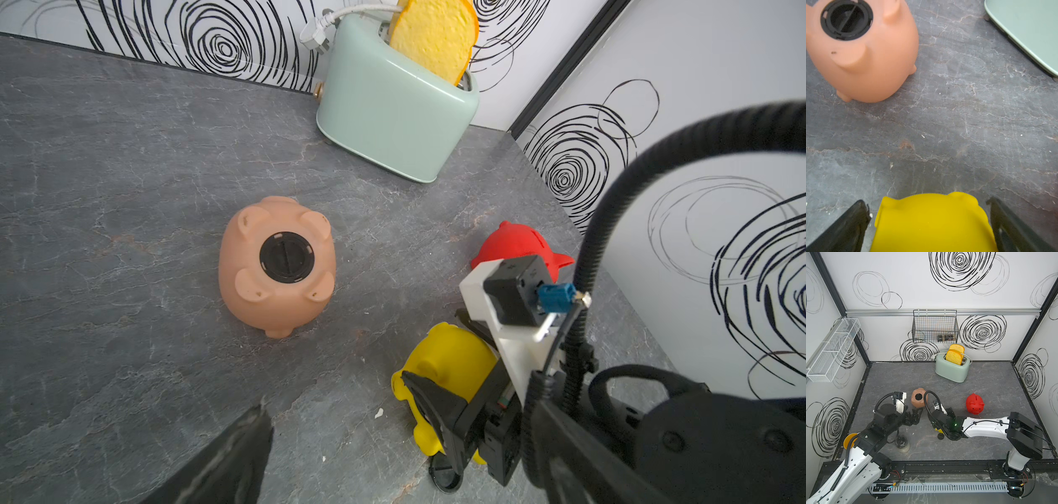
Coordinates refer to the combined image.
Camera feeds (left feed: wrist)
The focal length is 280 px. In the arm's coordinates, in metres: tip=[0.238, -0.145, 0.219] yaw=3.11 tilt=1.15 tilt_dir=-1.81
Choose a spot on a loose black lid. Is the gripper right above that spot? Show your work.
Loose black lid: at (443, 475)
Going straight down, the gripper lands at: (301, 453)
Error right in the image ≈ 0.146 m
Error up in the image ≈ -0.016 m
Image right, in the arm's axes = (cos(yaw), sin(yaw)) = (cos(3.11), sin(3.11)) = (-1.000, 0.032)
Image up, in the arm's axes = (-sin(yaw), cos(yaw)) = (-0.032, -1.000)
Move = error right · image right + error up · image up = 0.146 · (-1.000, 0.032) + (-0.016) · (-0.032, -1.000) = (-0.145, 0.021) m
New position = tip + move = (0.238, -0.145) + (-0.145, 0.021) = (0.093, -0.124) m
Distance to move = √((-0.145)² + 0.021²) = 0.147 m
Lined up (within 0.02 m)? 0.147 ≥ 0.02, so no
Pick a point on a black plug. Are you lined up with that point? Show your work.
Black plug: at (285, 256)
Going straight down, the gripper lands at: (301, 453)
Error right in the image ≈ -0.051 m
Error up in the image ≈ 0.126 m
Image right, in the arm's axes = (cos(yaw), sin(yaw)) = (cos(3.11), sin(3.11)) = (-1.000, 0.032)
Image up, in the arm's axes = (-sin(yaw), cos(yaw)) = (-0.032, -1.000)
Move = error right · image right + error up · image up = -0.051 · (-1.000, 0.032) + 0.126 · (-0.032, -1.000) = (0.047, -0.128) m
New position = tip + move = (0.238, -0.145) + (0.047, -0.128) = (0.285, -0.273) m
Distance to move = √(0.047² + (-0.128)²) = 0.136 m
Lined up (within 0.02 m)? 0.136 ≥ 0.02, so no
